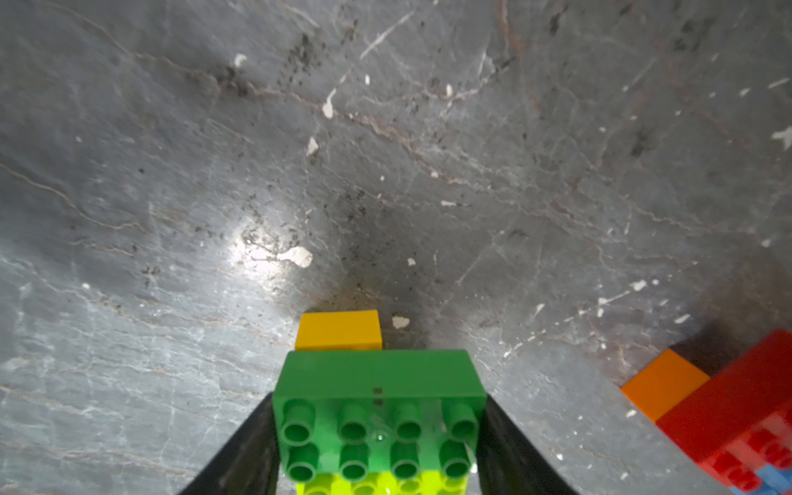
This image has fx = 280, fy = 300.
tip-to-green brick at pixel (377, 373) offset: Left 0.3 cm, up 0.7 cm, forward 0.7 cm.
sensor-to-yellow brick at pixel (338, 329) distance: 11.2 cm.
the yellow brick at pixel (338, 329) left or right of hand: Left.
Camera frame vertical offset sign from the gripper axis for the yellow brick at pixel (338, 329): Up.
